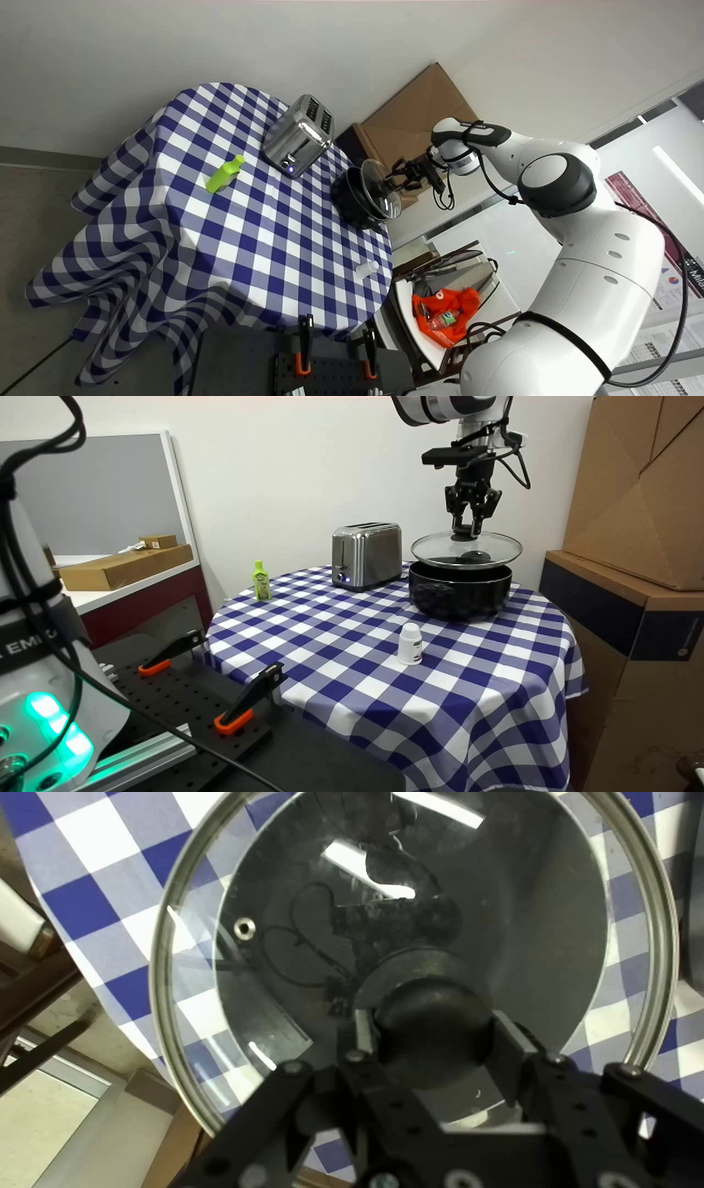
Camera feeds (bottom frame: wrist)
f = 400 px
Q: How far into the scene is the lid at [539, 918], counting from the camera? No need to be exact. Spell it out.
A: eighteen centimetres
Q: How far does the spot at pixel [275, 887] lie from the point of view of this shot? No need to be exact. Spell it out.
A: seventeen centimetres
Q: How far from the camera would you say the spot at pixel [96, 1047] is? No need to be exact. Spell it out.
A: one hundred twelve centimetres
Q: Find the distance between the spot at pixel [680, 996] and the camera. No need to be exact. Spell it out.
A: thirty-eight centimetres
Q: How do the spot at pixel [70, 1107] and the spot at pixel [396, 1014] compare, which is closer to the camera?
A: the spot at pixel [396, 1014]
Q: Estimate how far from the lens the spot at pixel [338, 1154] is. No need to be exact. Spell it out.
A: forty-four centimetres
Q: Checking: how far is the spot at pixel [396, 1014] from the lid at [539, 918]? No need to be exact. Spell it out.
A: eight centimetres
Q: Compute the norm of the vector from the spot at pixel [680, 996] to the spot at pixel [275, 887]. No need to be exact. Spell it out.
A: forty-one centimetres
